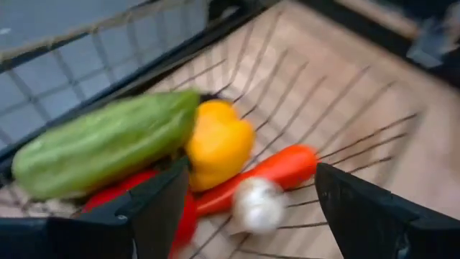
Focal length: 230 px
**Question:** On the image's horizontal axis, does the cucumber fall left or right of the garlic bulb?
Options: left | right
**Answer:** left

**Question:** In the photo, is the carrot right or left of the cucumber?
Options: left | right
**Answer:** right

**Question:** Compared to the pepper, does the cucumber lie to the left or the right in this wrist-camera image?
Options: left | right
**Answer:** left

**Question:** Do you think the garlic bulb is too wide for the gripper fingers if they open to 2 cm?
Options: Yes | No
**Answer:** Yes

